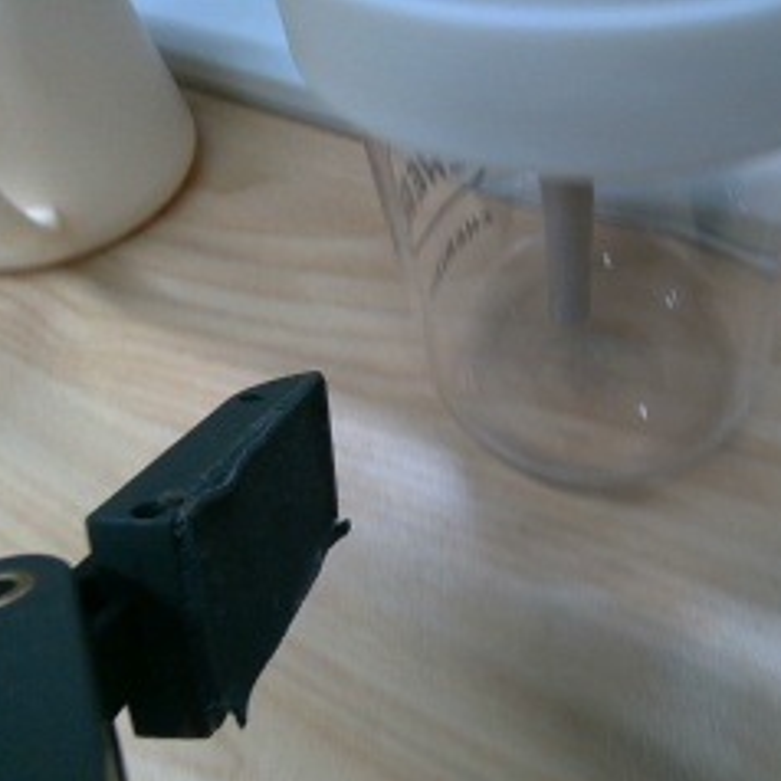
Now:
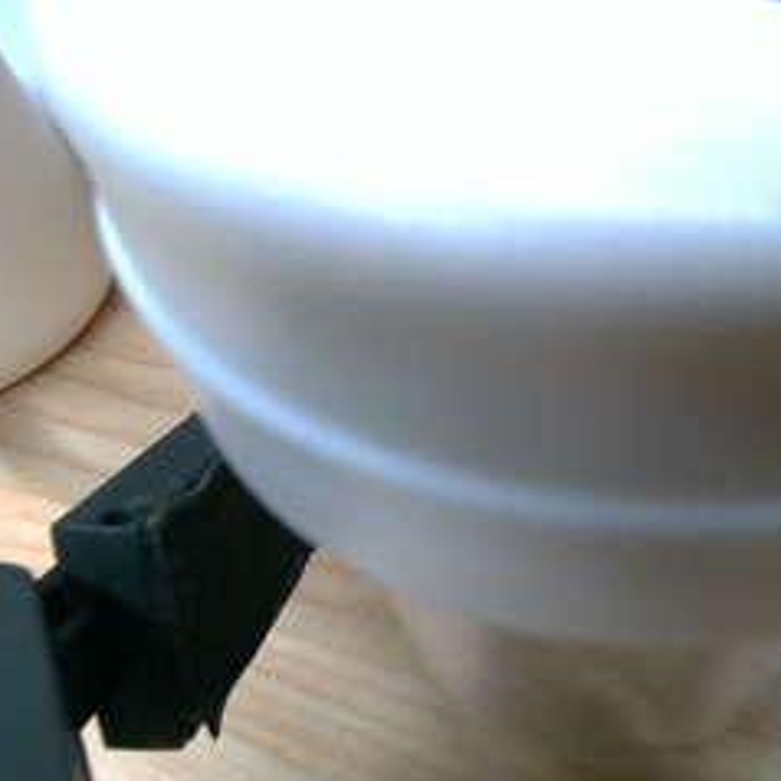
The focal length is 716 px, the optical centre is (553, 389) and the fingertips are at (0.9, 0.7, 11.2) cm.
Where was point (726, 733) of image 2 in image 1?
[715, 455]
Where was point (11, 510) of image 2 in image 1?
[117, 332]
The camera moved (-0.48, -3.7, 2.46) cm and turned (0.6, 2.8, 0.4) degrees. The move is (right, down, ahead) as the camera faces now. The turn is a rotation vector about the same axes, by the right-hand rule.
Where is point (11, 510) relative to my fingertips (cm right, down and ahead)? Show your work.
In image 1: (117, 332)
Lens distortion: small
Without the rotation = (117, 332) rotated by (-0.6, -2.8, -0.4) degrees = (68, 341)
Disparity in y = 341 - 510 = -169 px
Pixels from centre = 341 - 389 = -48 px
Depth = (focal length * move down - pixels from centre * move ahead) / disparity = (716 * (-3.7) - (-48) * 2.46) / (-169) = (-2649.2 - (-118.08)) / (-169) = -2531.12 / (-169) = 15.0 cm
Right of the camera ~ -11.5 cm
Down from the camera ~ 2.6 cm
From the fingertips = (right, down, depth) - fingertips = (-11.5, 2.6, 15.0) - (0.9, 0.7, 11.2) = (-12.4, 1.9, 3.8) cm
Would closing now pinch that exact spot? no
